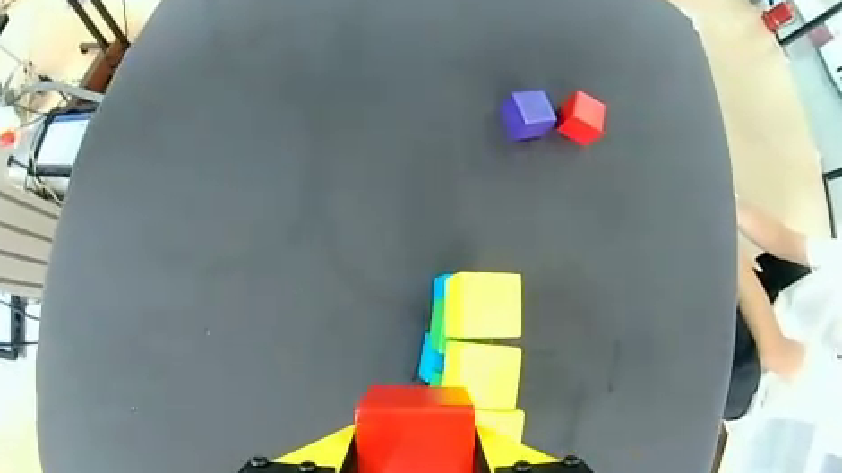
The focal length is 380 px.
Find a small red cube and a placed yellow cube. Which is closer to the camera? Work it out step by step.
Small red cube: at (583, 113), depth ~ 26.2 cm
Placed yellow cube: at (479, 368), depth ~ 16.9 cm
Compare the depths: 16.9 < 26.2
Closer: placed yellow cube
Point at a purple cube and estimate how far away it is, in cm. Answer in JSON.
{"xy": [527, 110], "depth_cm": 25.2}
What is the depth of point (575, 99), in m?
0.26
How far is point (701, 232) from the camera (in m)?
0.31
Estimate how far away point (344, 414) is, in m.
0.24
